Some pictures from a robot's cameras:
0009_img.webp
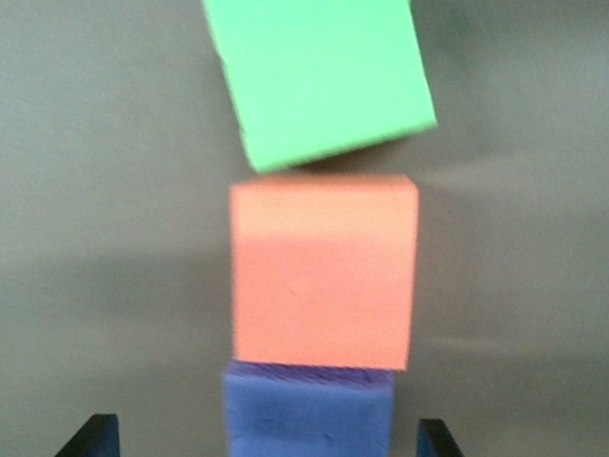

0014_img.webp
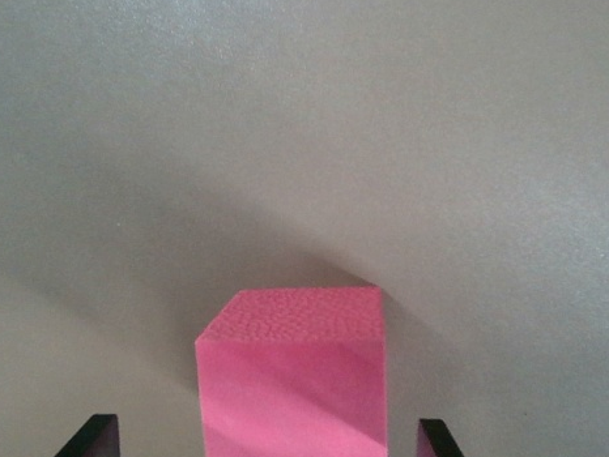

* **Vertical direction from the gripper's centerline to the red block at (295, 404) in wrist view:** up
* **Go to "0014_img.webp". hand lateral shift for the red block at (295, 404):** 8 mm to the right
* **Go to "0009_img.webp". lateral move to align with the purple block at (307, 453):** 13 mm to the right
